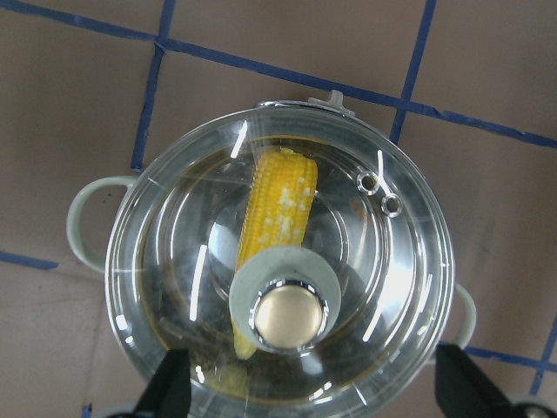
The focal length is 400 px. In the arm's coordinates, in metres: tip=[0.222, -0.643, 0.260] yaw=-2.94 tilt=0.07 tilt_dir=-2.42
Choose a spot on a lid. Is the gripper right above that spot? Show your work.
Lid: pixel (314, 320)
Where the gripper would land: (295, 306)
Error right in the picture ≈ 0.011 m
Error up in the picture ≈ -0.008 m
Picture right, in the arm's axes = (cos(yaw), sin(yaw)) = (cos(-2.94), sin(-2.94)) = (-0.980, -0.200)
Picture up, in the arm's axes = (-sin(yaw), cos(yaw)) = (0.200, -0.980)
Move = error right × picture right + error up × picture up = 0.011 × (-0.980, -0.200) + (-0.008) × (0.200, -0.980) = (-0.012, 0.006) m
Target = tip + move = (0.222, -0.643) + (-0.012, 0.006) = (0.210, -0.637) m
Distance to move = √((-0.012)² + 0.006²) = 0.013 m
Lined up (within 0.02 m)? 0.013 < 0.02, so yes
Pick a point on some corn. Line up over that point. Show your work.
Corn: pixel (285, 178)
Where the gripper would land: (295, 306)
Error right in the picture ≈ 0.003 m
Error up in the picture ≈ 0.071 m
Picture right, in the arm's axes = (cos(yaw), sin(yaw)) = (cos(-2.94), sin(-2.94)) = (-0.980, -0.200)
Picture up, in the arm's axes = (-sin(yaw), cos(yaw)) = (0.200, -0.980)
Move = error right × picture right + error up × picture up = 0.003 × (-0.980, -0.200) + 0.071 × (0.200, -0.980) = (0.011, -0.070) m
Target = tip + move = (0.222, -0.643) + (0.011, -0.070) = (0.233, -0.713) m
Distance to move = √(0.011² + (-0.070)²) = 0.071 m
Lined up to begin with (within 0.02 m)? 0.071 ≥ 0.02, so no
